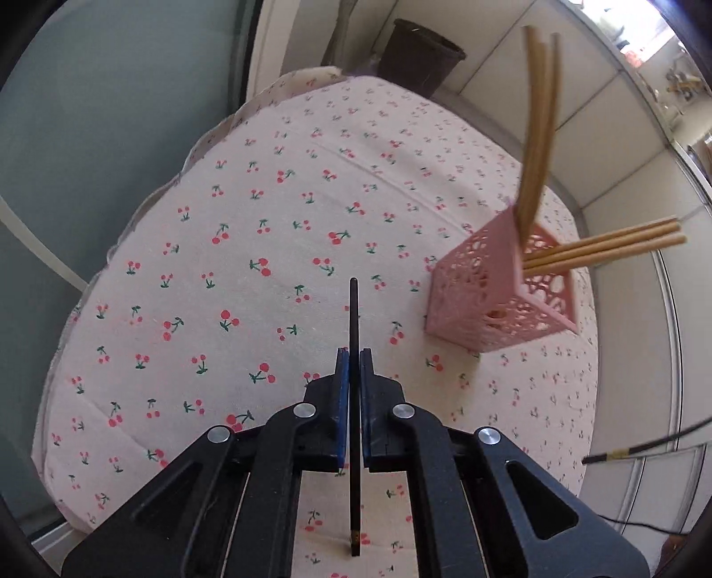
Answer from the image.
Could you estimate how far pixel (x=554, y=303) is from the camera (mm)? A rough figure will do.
It's 164mm away.
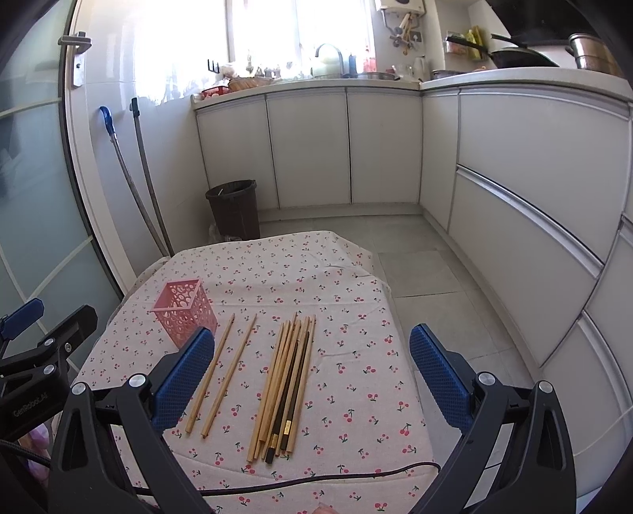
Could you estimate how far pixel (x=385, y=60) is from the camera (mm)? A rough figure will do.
It's 1227mm away.
